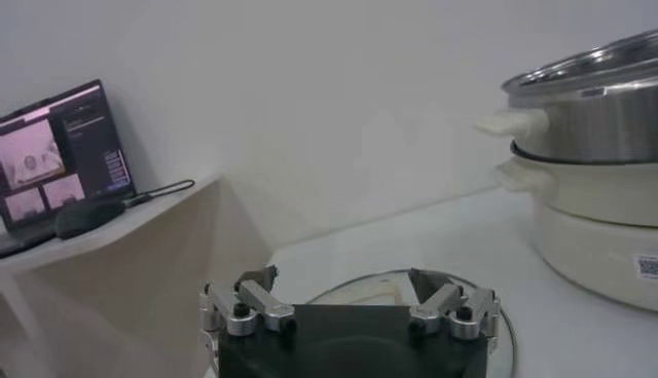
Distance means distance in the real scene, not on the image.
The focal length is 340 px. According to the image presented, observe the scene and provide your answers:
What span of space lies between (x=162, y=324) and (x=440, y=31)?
2.955ft

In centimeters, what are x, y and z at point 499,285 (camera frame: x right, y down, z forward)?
(19.3, 10.3, 38.3)

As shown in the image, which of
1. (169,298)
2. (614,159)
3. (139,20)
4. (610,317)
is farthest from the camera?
(169,298)

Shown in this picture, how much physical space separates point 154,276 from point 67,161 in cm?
31.7

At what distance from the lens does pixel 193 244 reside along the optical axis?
0.774 meters

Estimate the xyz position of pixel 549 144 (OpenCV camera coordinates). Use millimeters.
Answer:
(197, -45, 301)

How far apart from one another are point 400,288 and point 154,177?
0.589m

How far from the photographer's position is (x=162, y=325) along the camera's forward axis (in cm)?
84.0

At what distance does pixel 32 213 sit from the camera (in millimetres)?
760

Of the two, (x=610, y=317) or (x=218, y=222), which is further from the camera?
(x=218, y=222)

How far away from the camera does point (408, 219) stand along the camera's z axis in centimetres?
65.3

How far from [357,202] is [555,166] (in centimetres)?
42.8

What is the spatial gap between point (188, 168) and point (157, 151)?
77mm

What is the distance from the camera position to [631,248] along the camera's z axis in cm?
27.1

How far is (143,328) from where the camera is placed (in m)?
0.849

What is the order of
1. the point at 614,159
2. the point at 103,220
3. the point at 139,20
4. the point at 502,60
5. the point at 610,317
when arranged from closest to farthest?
the point at 614,159, the point at 610,317, the point at 103,220, the point at 502,60, the point at 139,20

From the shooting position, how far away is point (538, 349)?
29.0cm

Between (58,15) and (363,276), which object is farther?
(58,15)

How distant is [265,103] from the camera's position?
0.676 m

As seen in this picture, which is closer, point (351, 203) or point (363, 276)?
point (363, 276)

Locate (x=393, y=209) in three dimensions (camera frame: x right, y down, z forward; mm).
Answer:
(131, 29, 692)

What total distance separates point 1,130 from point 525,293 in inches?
41.32

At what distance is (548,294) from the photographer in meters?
0.344
